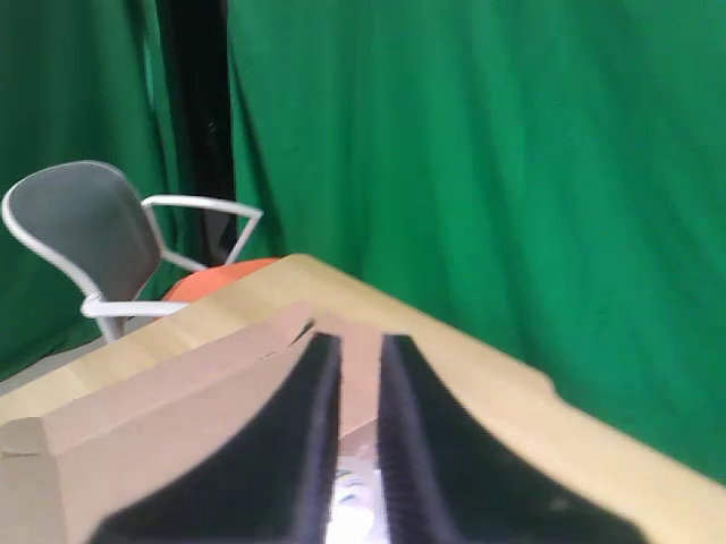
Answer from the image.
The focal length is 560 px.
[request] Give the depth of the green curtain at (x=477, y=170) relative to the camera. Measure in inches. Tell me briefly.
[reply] Along the camera's viewing axis, the green curtain at (x=477, y=170) is 37.5 in out.
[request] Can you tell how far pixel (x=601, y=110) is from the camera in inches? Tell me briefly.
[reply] The camera is separated from pixel (x=601, y=110) by 31.0 in.
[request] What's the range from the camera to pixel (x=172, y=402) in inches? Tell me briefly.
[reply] Pixel (x=172, y=402) is at a depth of 25.7 in.
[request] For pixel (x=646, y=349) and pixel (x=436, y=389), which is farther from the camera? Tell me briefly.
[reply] Of pixel (x=646, y=349) and pixel (x=436, y=389), the more remote from the camera is pixel (x=646, y=349).
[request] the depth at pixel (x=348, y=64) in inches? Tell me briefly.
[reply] Pixel (x=348, y=64) appears at a camera distance of 41.1 in.
